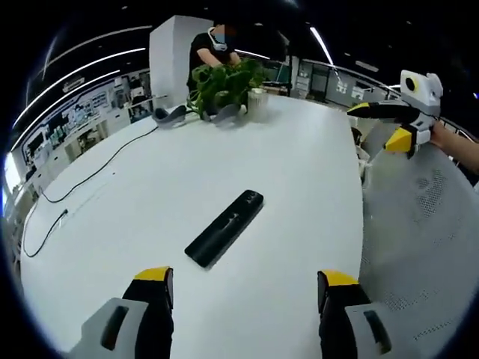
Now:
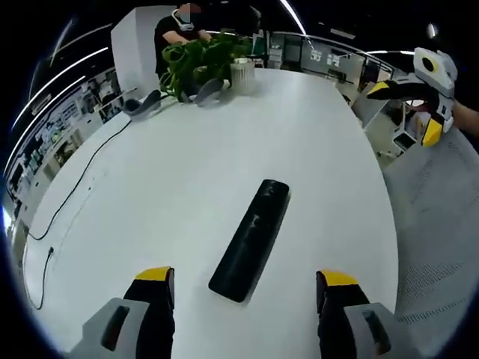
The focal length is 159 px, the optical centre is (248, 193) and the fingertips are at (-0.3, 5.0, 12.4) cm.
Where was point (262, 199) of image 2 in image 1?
[241, 203]
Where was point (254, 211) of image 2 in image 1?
[232, 210]
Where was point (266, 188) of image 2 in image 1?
[246, 196]
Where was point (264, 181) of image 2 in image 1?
[246, 191]
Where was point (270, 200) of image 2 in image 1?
[248, 205]
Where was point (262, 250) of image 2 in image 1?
[230, 236]
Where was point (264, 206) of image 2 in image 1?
[242, 208]
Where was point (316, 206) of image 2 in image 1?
[284, 215]
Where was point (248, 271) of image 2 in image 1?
[215, 247]
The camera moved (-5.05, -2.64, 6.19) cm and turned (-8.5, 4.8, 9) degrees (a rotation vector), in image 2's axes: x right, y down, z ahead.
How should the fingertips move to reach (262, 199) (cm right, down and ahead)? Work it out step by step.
Same point in image 1: (241, 203)
Lens distortion: small
With the camera's turn undone = (241, 203) rotated by (8.5, -4.8, -9) degrees = (227, 181)
Disparity in x = 227 - 262 = -35 px
Pixels from centre = 227 - 248 = -21 px
Depth = (focal length × move right - pixels from centre × move ahead) / disparity = (159 × (-5.05) - (-21) × 6.19) / (-35) = (-802.95 - (-129.99)) / (-35) = -672.96 / (-35) = 19.2 cm
Right of the camera = (x - centre x) × depth / focal length = (262 - 248) × 19.2 / 159 = 1.7 cm
Down from the camera = (y - centre y) × depth / focal length = (199 - 193) × 19.2 / 159 = 0.7 cm
Offset = (right, down, depth) - fingertips = (1.7, 0.7, 19.2) - (-0.3, 5.0, 12.4) = (2.0, -4.3, 6.8) cm
If I closed now, would that point be between the fingertips? no
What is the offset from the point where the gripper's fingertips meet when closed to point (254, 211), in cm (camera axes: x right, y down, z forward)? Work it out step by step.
Same point in image 1: (232, 210)
Lens distortion: small
With the camera's turn undone = (232, 210) rotated by (8.5, -4.8, -9) degrees = (220, 190)
Disparity in x = 220 - 254 = -34 px
Pixels from centre = 220 - 248 = -28 px
Depth = (focal length × move right - pixels from centre × move ahead) / disparity = (159 × (-5.05) - (-28) × 6.19) / (-34) = (-802.95 - (-173.32)) / (-34) = -629.63 / (-34) = 18.5 cm
Right of the camera = (x - centre x) × depth / focal length = (254 - 248) × 18.5 / 159 = 0.7 cm
Down from the camera = (y - centre y) × depth / focal length = (211 - 193) × 18.5 / 159 = 2.1 cm
Offset = (right, down, depth) - fingertips = (0.7, 2.1, 18.5) - (-0.3, 5.0, 12.4) = (1.0, -2.9, 6.1) cm
If I closed now, would that point be between the fingertips? no
